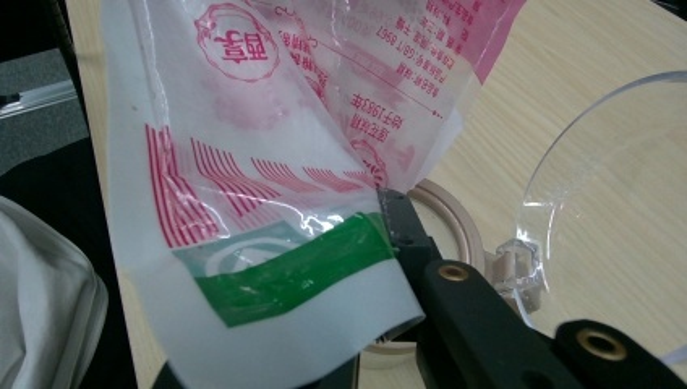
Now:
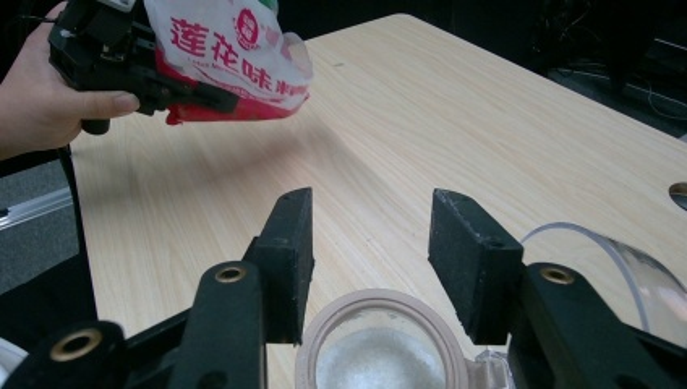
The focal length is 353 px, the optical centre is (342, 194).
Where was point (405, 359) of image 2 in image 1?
hidden
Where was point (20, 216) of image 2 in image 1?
[32, 102]
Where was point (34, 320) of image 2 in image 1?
[45, 191]
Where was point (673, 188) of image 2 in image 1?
out of view
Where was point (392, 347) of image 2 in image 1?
hidden
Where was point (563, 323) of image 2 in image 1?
on the gripper
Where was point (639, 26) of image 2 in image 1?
out of view
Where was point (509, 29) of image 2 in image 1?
out of view
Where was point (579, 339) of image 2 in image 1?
on the gripper
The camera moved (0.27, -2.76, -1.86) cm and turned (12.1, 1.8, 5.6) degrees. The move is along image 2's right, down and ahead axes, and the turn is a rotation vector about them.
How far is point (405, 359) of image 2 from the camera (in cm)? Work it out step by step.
In image 1: hidden, so can't triangulate
Depth by eye ≈ 19.3 cm
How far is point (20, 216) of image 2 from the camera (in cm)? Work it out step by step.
In image 1: (32, 102)
Lens distortion: small
Corrected for the turn = (32, 102) rotated by (-12.1, -1.8, -5.6) degrees = (15, 208)
Parallax in y = 208 − 216 = -8 px, too small to triangulate
Depth by eye ≈ 118.5 cm
